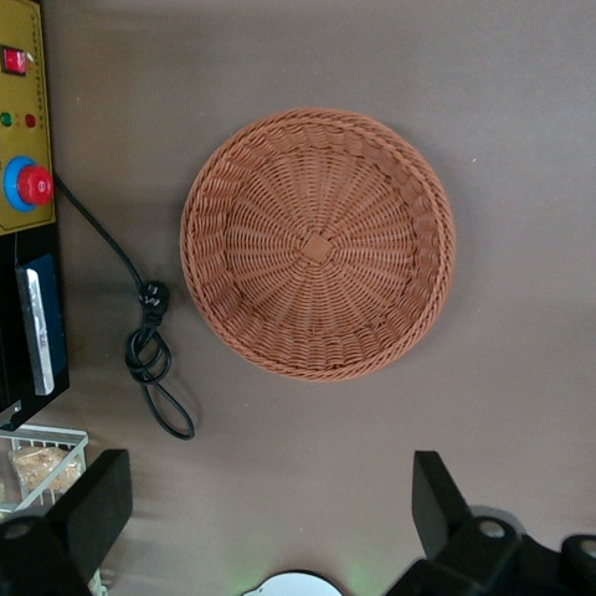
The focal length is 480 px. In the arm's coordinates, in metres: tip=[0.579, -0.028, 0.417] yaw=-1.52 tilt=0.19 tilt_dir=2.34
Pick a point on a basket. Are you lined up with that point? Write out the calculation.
Basket: at (317, 226)
Where the gripper would land: (349, 249)
Offset right in the picture ≈ -0.036 m
Offset up in the picture ≈ 0.026 m
Picture right, in the arm's axes = (cos(yaw), sin(yaw)) = (cos(-1.52), sin(-1.52)) = (0.051, -0.999)
Picture up, in the arm's axes = (-sin(yaw), cos(yaw)) = (0.999, 0.051)
Move = offset right * picture right + offset up * picture up = -0.036 * (0.051, -0.999) + 0.026 * (0.999, 0.051) = (0.024, 0.037) m
Goal = tip + move = (0.579, -0.028) + (0.024, 0.037) = (0.603, 0.009) m
Length of the move = sqrt(0.024^2 + 0.037^2) = 0.044 m
Lined up (within 0.02 m)? 0.044 >= 0.02, so no
